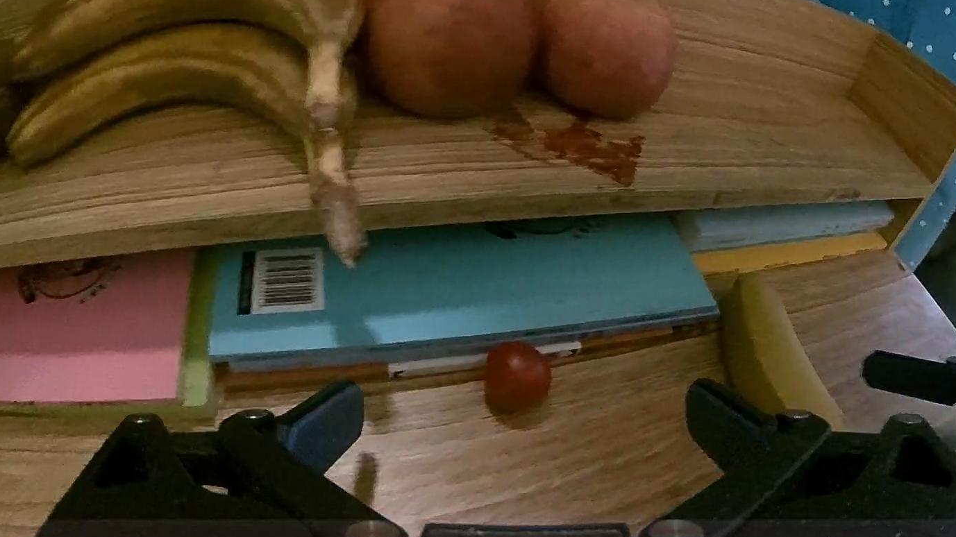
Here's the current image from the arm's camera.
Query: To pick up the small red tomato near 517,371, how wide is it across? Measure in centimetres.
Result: ~2.4 cm
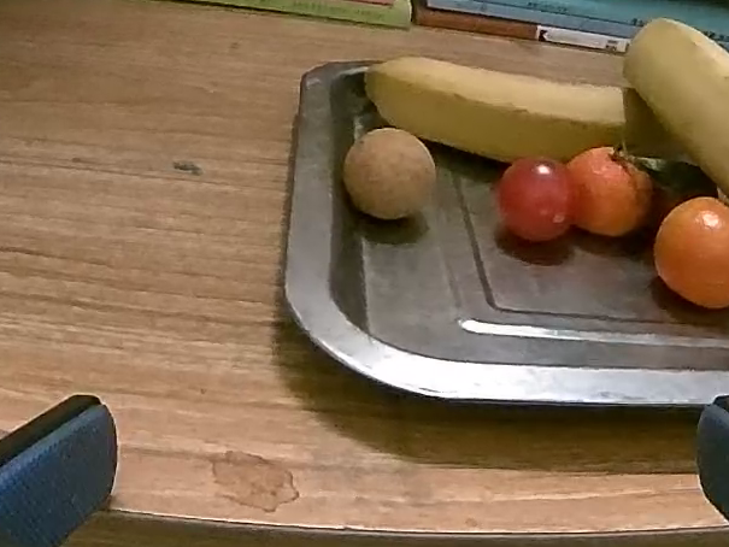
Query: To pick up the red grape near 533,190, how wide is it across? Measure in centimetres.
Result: ~2.3 cm
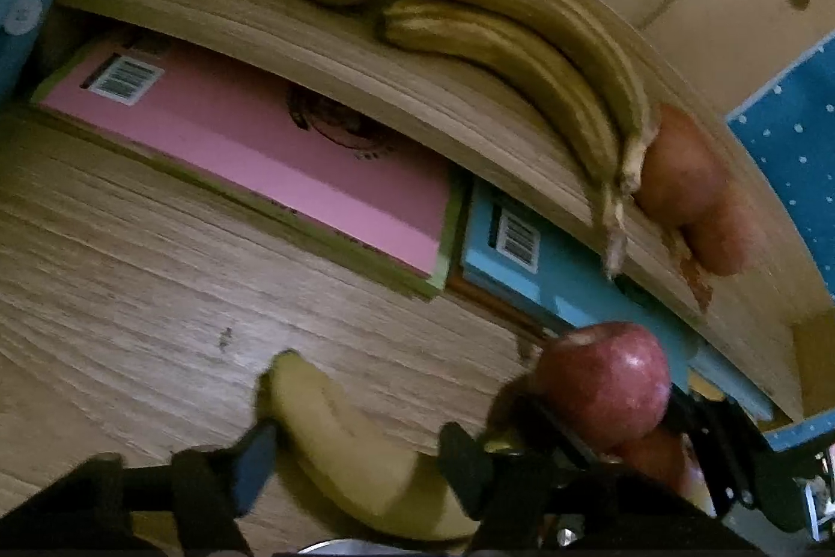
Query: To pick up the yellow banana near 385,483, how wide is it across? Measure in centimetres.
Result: ~3.1 cm
